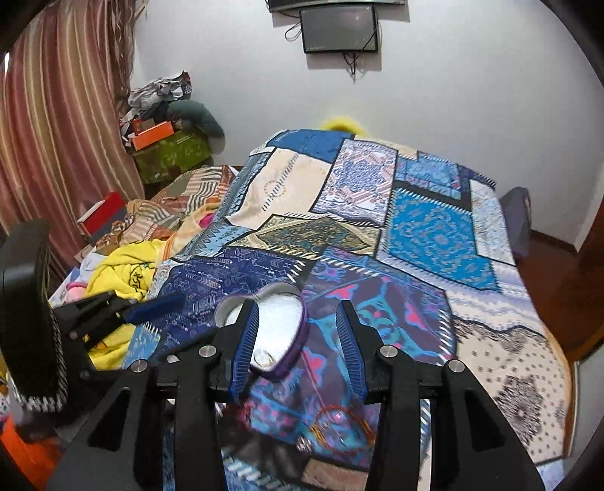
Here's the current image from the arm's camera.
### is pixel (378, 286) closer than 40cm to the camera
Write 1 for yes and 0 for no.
1

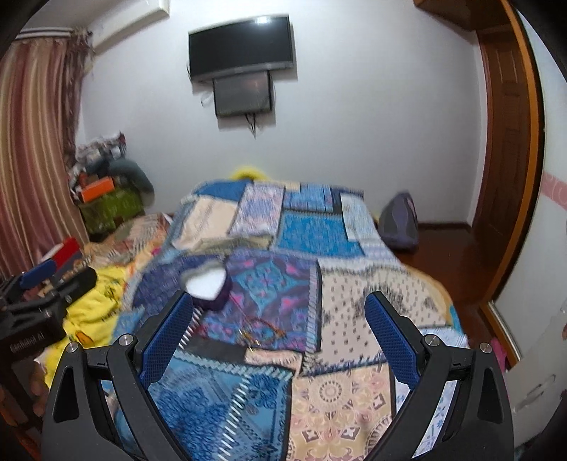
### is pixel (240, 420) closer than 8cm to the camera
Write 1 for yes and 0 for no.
0

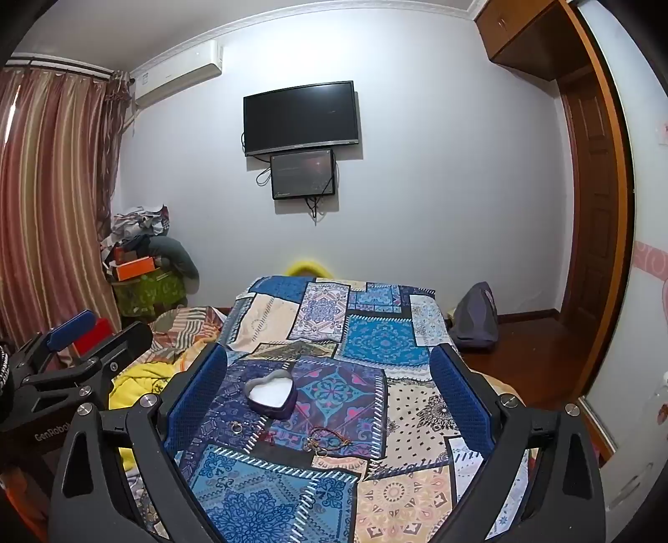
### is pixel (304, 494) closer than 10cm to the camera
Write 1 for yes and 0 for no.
0

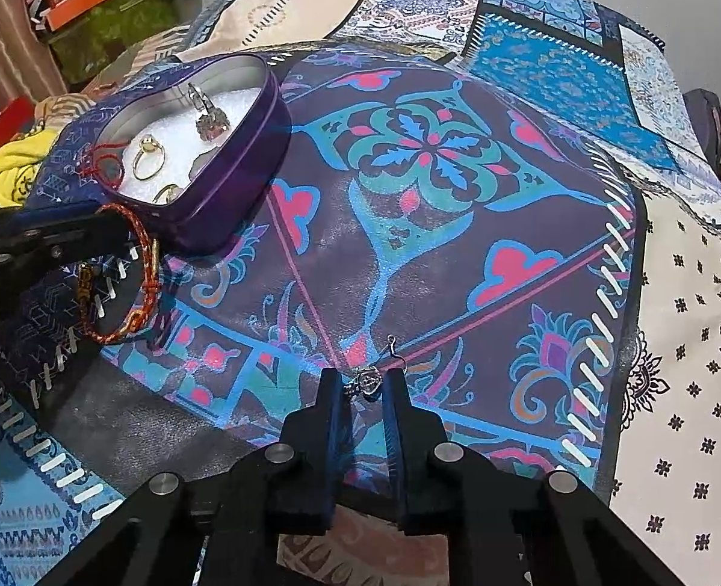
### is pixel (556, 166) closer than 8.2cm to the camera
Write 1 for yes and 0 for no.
0

